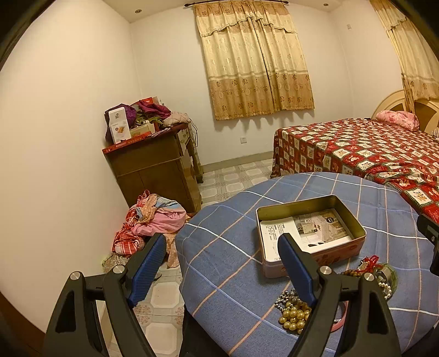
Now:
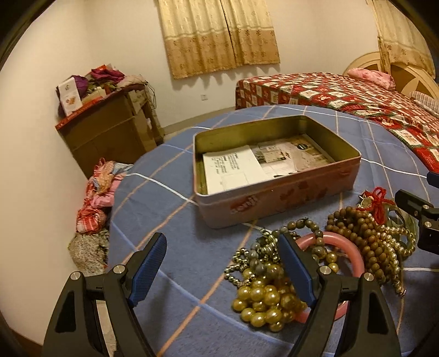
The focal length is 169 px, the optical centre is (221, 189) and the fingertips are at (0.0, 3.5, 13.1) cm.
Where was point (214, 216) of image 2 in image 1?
[272, 272]
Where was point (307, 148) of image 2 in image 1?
[333, 221]
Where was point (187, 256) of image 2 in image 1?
[252, 294]
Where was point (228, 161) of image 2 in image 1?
[278, 230]
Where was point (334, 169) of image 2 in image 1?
[345, 246]
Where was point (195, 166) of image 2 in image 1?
[257, 233]
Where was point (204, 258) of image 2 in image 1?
[262, 295]
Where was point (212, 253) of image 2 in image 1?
[267, 292]
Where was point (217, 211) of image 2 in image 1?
[274, 269]
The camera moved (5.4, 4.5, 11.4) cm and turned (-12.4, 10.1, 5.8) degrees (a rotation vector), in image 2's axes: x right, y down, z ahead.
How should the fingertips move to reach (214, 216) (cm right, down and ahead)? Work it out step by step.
Match in image 1: (272, 272)
Lens distortion: too large to triangulate
Depth by eye: about 16.3 cm
Right of the camera = (x - centre x) * depth / focal length = (214 - 221) * 16.3 / 169 = -0.7 cm
Down from the camera = (y - centre y) * depth / focal length = (216 - 189) * 16.3 / 169 = 2.6 cm
Offset = (right, down, depth) - fingertips = (-0.7, 2.6, 16.3) - (0.0, 3.5, 13.1) = (-0.7, -0.9, 3.2) cm
Would closing now pinch that exact spot? no
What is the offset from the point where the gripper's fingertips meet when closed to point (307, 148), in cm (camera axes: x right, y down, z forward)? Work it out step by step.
Match in image 1: (333, 221)
Lens distortion: too large to triangulate
Depth by eye: about 25.4 cm
Right of the camera: about 14.6 cm
Down from the camera: about -7.0 cm
Offset = (right, down, depth) - fingertips = (14.6, -7.0, 25.4) - (0.0, 3.5, 13.1) = (14.6, -10.5, 12.3) cm
Would closing now pinch that exact spot? no
